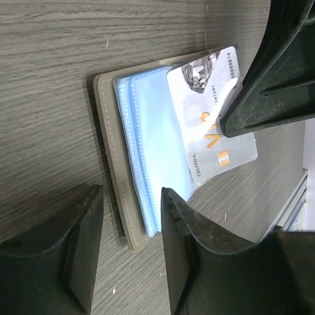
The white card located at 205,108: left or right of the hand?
right
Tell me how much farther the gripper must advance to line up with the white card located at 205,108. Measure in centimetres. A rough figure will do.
7 cm
